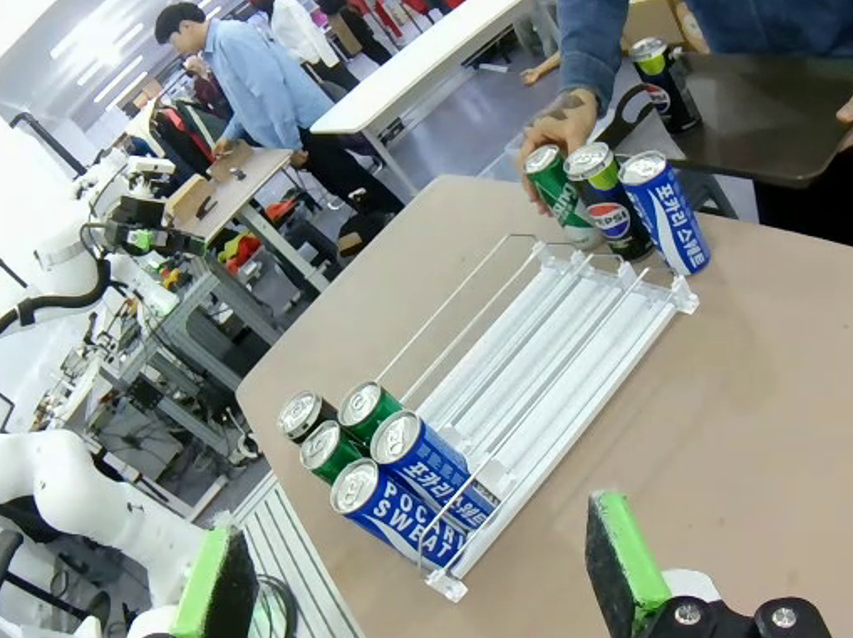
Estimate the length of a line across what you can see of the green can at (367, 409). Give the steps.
True size ≈ 5.3 cm
Edge pixels: (347, 432), (386, 390)
Size in the image = √((386 - 347)² + (432 - 390)²) = 57 px
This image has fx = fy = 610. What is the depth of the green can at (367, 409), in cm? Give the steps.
Distance from the camera = focal length × true size / size in the image = 610 × 5.3 / 57 = 56.7 cm
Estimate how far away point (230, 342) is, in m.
3.032
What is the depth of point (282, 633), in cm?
83.3
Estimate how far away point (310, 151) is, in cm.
241.6
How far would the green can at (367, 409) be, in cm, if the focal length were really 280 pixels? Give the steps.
Distance from the camera = focal length × true size / size in the image = 280 × 5.3 / 57 = 26.0 cm
